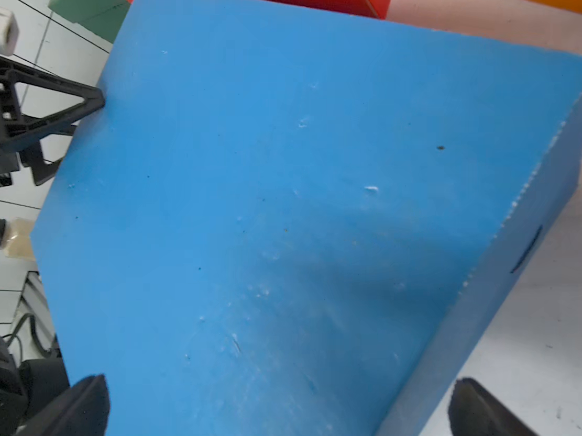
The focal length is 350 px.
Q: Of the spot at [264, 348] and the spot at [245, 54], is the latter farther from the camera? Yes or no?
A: Yes.
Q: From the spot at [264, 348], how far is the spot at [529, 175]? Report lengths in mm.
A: About 108 mm.
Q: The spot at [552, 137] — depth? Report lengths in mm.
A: About 99 mm.
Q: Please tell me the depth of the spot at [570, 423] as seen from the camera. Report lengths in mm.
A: About 170 mm.
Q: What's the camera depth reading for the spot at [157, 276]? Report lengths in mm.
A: About 201 mm.
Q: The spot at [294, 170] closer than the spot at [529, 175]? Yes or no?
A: No.
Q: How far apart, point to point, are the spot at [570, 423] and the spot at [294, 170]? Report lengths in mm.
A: About 166 mm.
